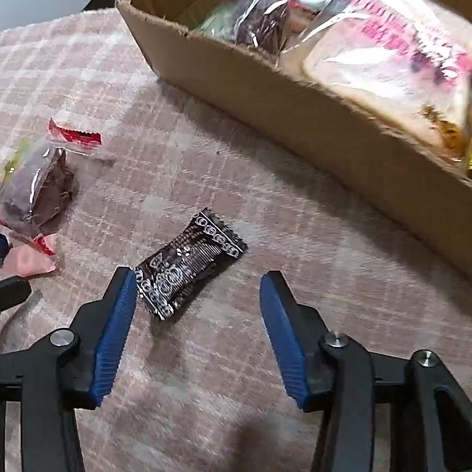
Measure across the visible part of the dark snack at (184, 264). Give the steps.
Real size ≈ 5.0 cm
Edge pixels: (144, 301), (227, 226)
Apparent size = √((227 - 144)² + (301 - 226)²) = 112 px
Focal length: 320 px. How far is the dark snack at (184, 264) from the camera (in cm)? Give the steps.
Depth = focal length · real size / apparent size = 320 · 5.0 / 112 = 14.3 cm
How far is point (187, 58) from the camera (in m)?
0.136
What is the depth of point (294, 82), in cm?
9.4
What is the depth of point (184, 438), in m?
0.113
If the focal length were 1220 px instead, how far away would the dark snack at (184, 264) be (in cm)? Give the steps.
Depth = focal length · real size / apparent size = 1220 · 5.0 / 112 = 54.5 cm
